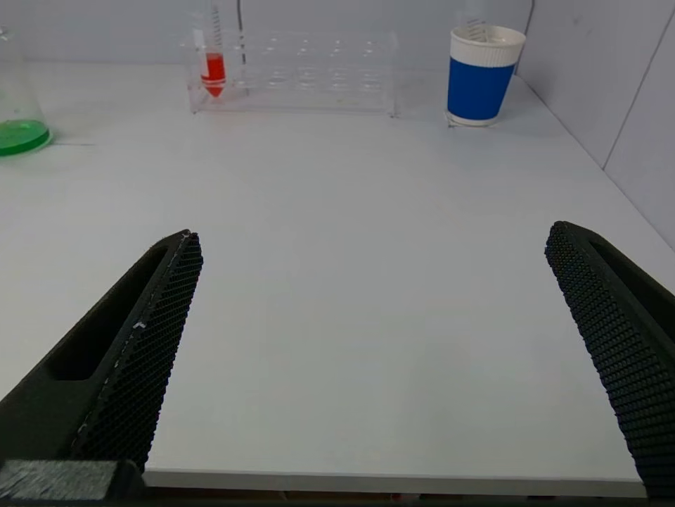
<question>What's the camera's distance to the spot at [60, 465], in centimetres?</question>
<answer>about 6.0 centimetres</answer>
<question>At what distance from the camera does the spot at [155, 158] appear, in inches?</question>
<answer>about 17.3 inches</answer>
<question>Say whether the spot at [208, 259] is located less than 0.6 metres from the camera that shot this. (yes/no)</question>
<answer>yes</answer>
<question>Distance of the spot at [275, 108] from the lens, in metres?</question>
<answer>about 0.536 metres</answer>
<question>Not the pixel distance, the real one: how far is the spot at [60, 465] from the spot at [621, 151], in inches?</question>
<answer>about 18.7 inches</answer>
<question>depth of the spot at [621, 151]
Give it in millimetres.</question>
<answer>about 413 millimetres</answer>
